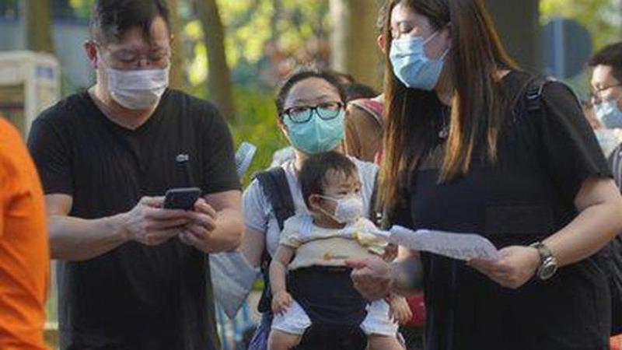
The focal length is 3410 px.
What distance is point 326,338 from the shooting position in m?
13.0

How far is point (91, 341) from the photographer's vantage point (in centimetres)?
1107

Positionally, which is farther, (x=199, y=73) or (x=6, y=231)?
(x=199, y=73)

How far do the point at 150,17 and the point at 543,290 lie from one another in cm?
185

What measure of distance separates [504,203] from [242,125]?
30.4 meters

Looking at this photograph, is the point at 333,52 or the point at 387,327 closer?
the point at 387,327

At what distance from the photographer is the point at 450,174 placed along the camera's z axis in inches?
396

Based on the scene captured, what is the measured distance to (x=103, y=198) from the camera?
1113 centimetres

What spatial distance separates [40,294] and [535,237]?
1960 millimetres

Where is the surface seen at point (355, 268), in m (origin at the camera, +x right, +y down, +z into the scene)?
(0.13, 0.28, 10.26)

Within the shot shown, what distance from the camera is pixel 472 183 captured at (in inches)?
393

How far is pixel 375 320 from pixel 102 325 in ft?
7.49

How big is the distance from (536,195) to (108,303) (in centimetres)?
178

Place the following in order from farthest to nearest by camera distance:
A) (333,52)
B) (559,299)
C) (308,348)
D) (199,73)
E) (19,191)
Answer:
(199,73) → (333,52) → (308,348) → (559,299) → (19,191)

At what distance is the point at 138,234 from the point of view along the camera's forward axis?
1041cm

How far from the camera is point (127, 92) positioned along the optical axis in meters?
11.1

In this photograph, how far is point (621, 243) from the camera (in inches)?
452

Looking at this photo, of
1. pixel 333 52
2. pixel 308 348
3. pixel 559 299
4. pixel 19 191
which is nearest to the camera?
pixel 19 191

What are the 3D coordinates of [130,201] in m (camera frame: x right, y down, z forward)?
(-0.59, 0.08, 11.10)

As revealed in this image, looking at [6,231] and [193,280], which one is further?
[193,280]

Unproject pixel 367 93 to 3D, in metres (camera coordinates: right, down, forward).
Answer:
(0.27, -0.39, 16.42)

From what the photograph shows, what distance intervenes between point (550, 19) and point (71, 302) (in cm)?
2273

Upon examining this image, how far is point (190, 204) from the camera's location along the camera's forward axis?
10.4 metres
